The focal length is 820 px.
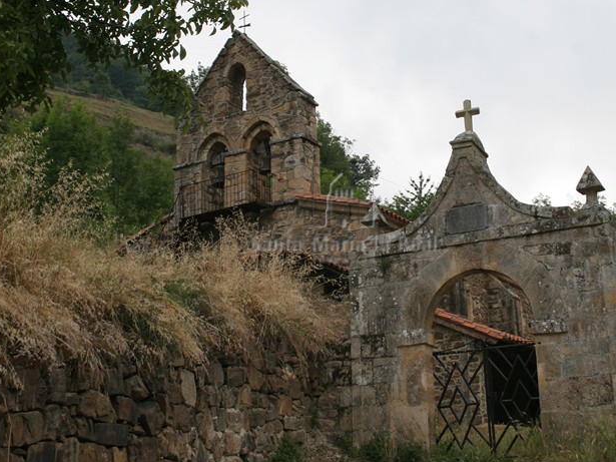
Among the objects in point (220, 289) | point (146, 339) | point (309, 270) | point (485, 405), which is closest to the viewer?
point (146, 339)

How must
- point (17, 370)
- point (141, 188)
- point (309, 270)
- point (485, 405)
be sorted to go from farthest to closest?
point (141, 188) → point (485, 405) → point (309, 270) → point (17, 370)

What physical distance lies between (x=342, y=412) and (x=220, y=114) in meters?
9.99

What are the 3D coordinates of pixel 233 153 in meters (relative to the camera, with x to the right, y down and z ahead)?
(-1.69, -1.76, 18.82)

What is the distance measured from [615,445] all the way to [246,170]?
37.7ft

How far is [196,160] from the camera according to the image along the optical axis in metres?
19.4

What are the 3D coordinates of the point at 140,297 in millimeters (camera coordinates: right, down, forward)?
(-1470, 581, 7303)

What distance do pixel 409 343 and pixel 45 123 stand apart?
21800 millimetres

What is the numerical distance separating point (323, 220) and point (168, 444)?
10.6 meters

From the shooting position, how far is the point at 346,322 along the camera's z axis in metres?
12.1

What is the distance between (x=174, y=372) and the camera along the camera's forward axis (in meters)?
7.78

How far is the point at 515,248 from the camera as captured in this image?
34.6 feet

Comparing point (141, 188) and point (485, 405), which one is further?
point (141, 188)

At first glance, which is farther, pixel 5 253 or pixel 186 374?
pixel 186 374

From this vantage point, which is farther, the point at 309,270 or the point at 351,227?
the point at 351,227

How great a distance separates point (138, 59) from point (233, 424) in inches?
160

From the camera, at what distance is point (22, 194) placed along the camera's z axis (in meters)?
7.15

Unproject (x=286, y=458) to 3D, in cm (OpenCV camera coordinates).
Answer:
(-25, 275, 1000)

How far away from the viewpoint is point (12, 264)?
6410 millimetres

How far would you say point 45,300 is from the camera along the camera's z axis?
622 cm

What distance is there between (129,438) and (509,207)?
19.3 feet

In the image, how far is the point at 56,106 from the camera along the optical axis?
30754 millimetres

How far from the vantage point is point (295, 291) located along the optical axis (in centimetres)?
1033
